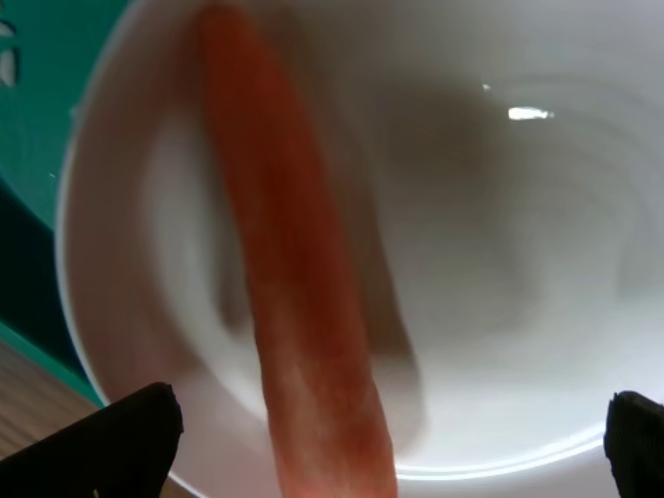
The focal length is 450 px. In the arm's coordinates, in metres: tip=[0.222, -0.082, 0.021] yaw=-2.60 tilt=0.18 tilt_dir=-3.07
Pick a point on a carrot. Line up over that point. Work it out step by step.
Carrot: at (332, 447)
Going straight down, the gripper lands at: (374, 327)
Error right in the picture ≈ -0.013 m
Error up in the picture ≈ -0.011 m
Picture right, in the arm's axes = (cos(yaw), sin(yaw)) = (cos(-2.60), sin(-2.60)) = (-0.857, -0.516)
Picture up, in the arm's axes = (-sin(yaw), cos(yaw)) = (0.516, -0.857)
Move = error right × picture right + error up × picture up = -0.013 × (-0.857, -0.516) + (-0.011) × (0.516, -0.857) = (0.005, 0.016) m
New position = tip + move = (0.222, -0.082) + (0.005, 0.016) = (0.227, -0.066) m
Length of the move = √(0.005² + 0.016²) = 0.017 m
Lined up before moving (within 0.02 m)? 0.017 < 0.02, so yes
